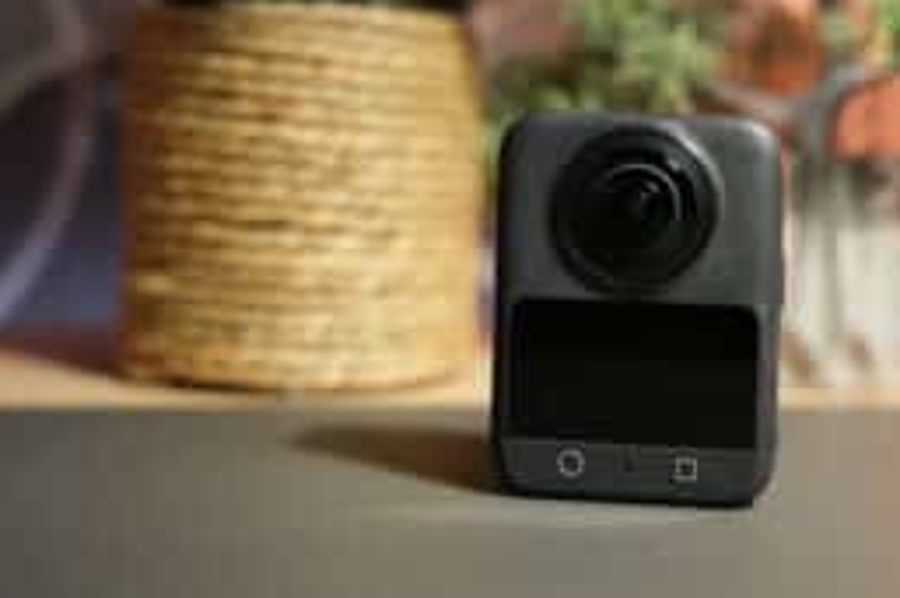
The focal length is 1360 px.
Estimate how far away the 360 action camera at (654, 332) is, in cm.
29.4
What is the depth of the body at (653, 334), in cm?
29.4
